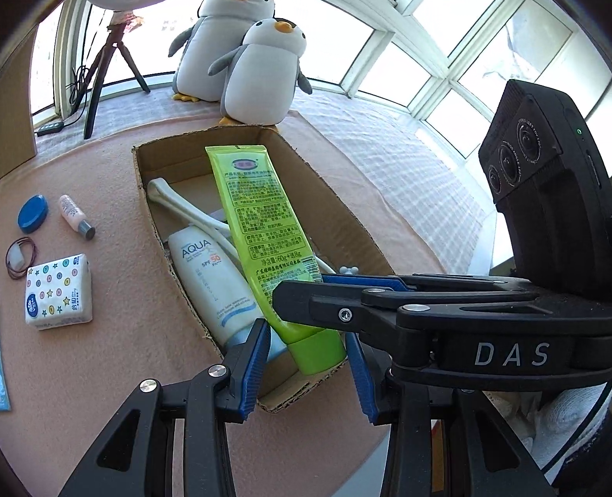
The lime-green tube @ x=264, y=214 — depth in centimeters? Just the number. 13.0
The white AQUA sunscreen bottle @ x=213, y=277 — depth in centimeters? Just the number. 17.7
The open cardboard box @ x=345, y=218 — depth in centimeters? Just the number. 24.3
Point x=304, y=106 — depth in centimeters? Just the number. 54.1
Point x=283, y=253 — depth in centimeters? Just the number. 12.6
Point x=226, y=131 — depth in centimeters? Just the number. 24.3
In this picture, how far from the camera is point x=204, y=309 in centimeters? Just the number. 16.0
